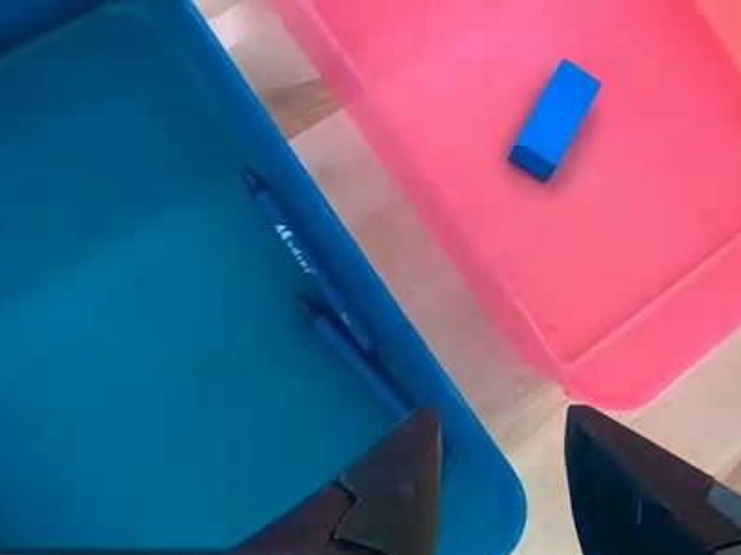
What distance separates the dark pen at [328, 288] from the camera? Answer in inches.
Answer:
9.1 inches
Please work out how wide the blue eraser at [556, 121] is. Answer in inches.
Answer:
0.8 inches
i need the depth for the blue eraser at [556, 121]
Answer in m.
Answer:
0.248 metres
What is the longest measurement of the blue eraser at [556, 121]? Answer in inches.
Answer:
2.0 inches
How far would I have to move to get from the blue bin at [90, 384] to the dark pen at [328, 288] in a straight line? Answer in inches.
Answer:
3.8 inches
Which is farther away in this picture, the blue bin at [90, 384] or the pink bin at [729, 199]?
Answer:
the pink bin
